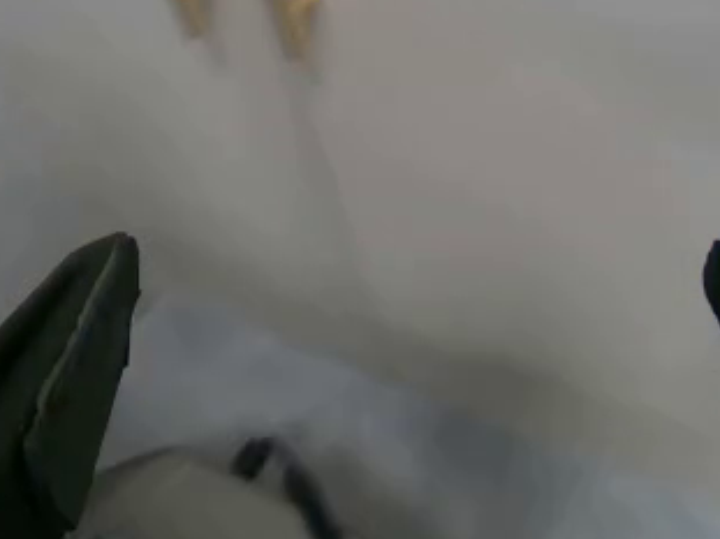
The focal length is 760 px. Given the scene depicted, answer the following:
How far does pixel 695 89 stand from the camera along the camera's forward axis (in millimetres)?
364

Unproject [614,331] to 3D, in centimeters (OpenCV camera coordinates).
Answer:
(19.6, 4.8, 58.3)

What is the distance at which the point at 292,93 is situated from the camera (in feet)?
1.738

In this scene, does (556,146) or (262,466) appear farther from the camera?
(262,466)

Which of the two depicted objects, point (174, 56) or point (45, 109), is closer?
point (174, 56)

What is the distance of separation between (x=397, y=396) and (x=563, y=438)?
205 millimetres

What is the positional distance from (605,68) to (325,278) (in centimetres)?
43.2

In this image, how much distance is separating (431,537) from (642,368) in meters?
0.321

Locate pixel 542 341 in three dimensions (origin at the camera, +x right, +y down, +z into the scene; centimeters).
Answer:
(15.8, 6.2, 65.6)

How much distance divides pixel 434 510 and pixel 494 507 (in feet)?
0.213

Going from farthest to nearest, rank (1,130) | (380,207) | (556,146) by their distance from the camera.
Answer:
(1,130), (380,207), (556,146)

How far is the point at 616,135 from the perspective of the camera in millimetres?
414

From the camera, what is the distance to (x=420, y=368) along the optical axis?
2.781ft

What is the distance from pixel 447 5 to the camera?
1.308 feet

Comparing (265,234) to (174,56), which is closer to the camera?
(174,56)

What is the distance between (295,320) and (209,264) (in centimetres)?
12.1

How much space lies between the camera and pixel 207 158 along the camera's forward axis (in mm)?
675

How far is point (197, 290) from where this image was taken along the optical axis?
103.1 cm

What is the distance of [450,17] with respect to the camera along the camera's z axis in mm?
404

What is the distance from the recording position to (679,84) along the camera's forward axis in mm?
367

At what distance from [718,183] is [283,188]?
1.171 ft

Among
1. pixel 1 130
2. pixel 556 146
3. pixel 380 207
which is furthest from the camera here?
pixel 1 130

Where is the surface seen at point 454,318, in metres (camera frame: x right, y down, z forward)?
(0.087, 0.045, 0.699)
